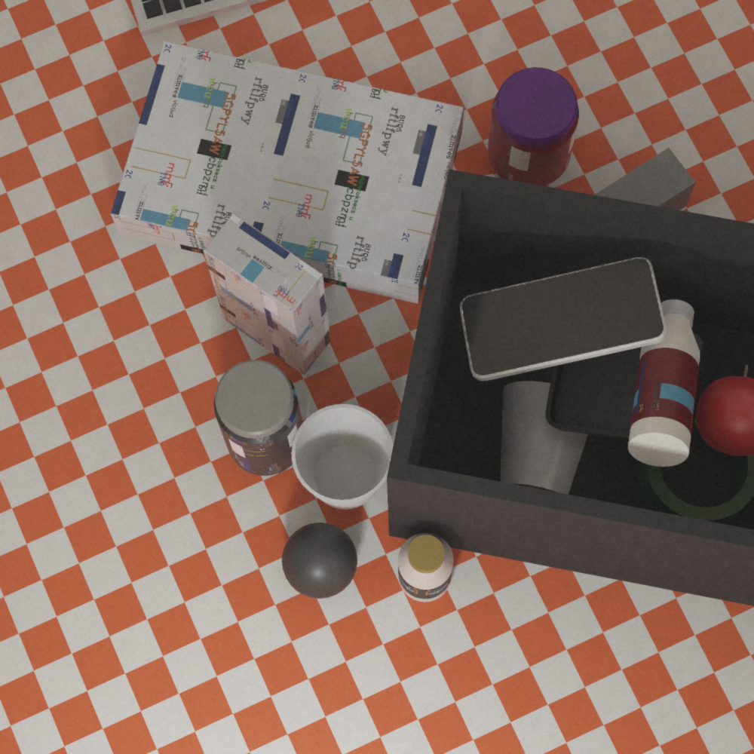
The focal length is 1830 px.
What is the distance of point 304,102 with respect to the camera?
1.675m

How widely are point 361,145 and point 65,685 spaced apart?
546mm

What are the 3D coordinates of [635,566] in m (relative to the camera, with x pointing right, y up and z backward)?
(0.217, -0.159, -1.532)

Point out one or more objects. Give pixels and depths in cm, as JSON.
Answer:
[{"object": "box", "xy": [269, 293], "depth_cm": 149.0}, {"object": "cup", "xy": [342, 455], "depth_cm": 163.1}]

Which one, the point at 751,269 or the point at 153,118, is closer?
the point at 751,269

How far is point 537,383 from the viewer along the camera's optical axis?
61.62 inches

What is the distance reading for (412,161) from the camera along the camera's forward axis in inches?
65.23

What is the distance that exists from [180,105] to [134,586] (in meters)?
0.439

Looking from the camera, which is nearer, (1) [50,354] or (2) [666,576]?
(2) [666,576]

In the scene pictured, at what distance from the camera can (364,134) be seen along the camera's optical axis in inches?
65.56

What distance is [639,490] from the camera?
1.619 meters

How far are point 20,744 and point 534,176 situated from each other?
67.9cm

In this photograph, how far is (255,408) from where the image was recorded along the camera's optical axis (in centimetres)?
150.5

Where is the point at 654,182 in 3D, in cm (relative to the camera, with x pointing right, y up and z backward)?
(24.9, 17.5, -164.5)

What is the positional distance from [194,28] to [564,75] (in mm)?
358

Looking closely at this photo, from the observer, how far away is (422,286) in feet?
5.508

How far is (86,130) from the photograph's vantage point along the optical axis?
1730 millimetres

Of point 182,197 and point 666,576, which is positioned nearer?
point 666,576
